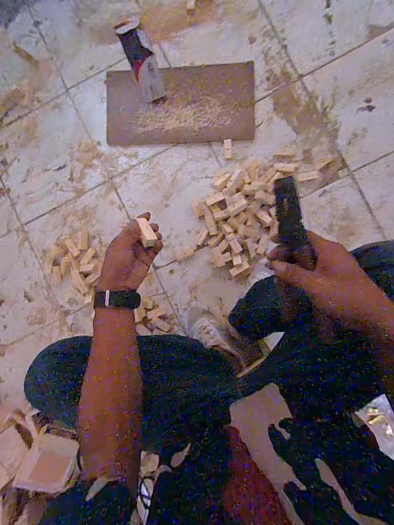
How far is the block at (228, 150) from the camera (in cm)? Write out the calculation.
Edges: (227, 138), (228, 160)
Physical span ≈ 5.9 cm
Span in the image = √((228 − 227)² + (160 − 138)²) = 22 px
Focal length ≈ 240 px
Depth = focal length × physical span ÷ span in the image = 240 × 5.9 ÷ 22 = 64.4 cm
